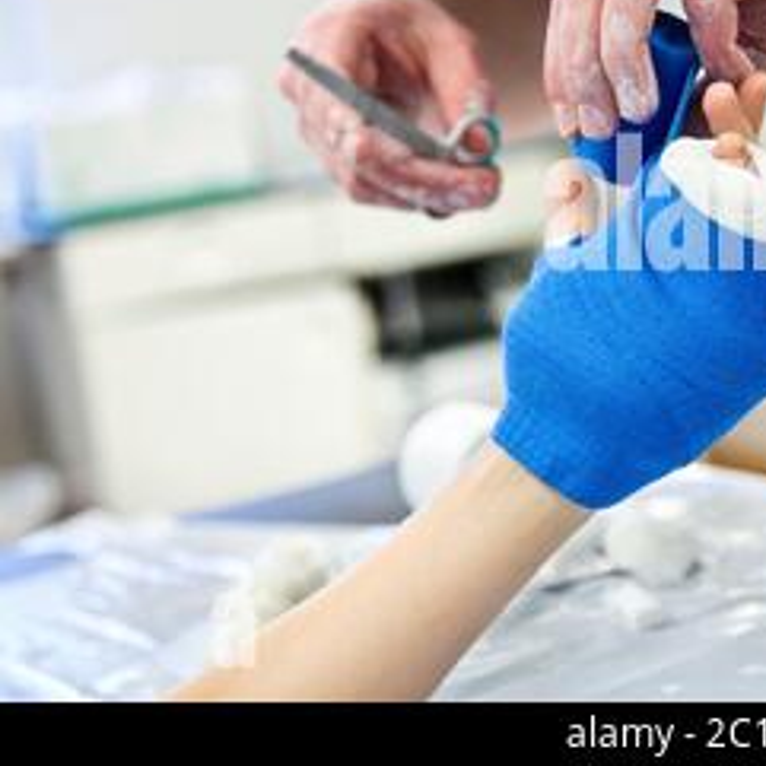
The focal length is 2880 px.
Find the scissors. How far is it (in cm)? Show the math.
Position in the image: (402, 122)
Endpoints: (287, 55), (494, 157)
Apparent span = sqrt((494 - 287)^2 + (157 - 55)^2) = 231 px
True span: about 9.9 cm
Distance = focal length * true span / apparent span = 2880 * 9.9 / 231 = 123.4 cm
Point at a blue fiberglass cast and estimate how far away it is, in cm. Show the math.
Position in the image: (659, 309)
Endpoints: (570, 500), (691, 42)
Apparent span = sqrt((691 - 570)^2 + (500 - 42)^2) = 474 px
True span: about 15.5 cm
Distance = focal length * true span / apparent span = 2880 * 15.5 / 474 = 94.2 cm
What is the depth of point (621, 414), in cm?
95.1
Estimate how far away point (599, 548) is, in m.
1.266
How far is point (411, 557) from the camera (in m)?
0.995
